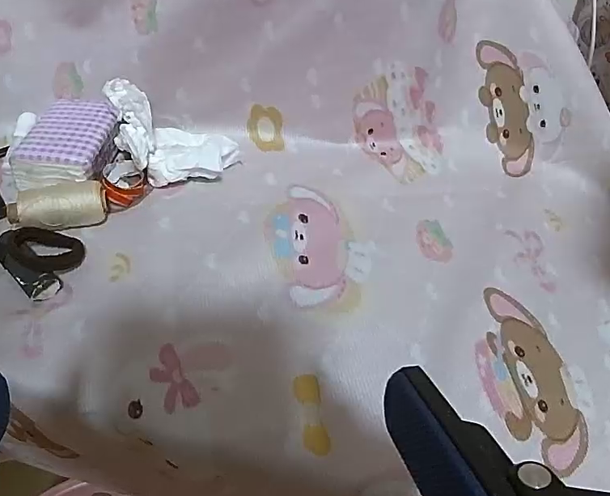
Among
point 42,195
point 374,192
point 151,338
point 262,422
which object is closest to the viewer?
point 262,422

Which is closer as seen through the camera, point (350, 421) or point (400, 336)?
point (350, 421)

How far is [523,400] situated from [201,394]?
14.2 cm

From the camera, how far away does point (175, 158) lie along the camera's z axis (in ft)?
0.904

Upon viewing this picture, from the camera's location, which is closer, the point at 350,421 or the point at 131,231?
the point at 350,421

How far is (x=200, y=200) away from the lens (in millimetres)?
276

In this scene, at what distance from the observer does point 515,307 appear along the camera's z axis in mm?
241

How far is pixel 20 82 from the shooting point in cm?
29.5

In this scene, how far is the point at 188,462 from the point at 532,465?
0.144 meters

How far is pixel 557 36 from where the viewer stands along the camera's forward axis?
11.46 inches

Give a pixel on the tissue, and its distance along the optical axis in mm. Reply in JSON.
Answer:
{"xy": [175, 152], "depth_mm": 285}

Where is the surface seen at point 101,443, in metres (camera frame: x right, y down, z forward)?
(-0.085, 0.087, 0.193)

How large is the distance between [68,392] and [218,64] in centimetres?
21.1

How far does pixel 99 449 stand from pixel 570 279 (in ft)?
0.866

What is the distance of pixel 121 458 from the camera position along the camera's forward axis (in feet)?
0.649

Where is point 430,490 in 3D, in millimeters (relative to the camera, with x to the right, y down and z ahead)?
(27, 47, 88)

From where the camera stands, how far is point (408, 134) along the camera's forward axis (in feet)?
1.094

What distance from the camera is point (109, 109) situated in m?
0.294
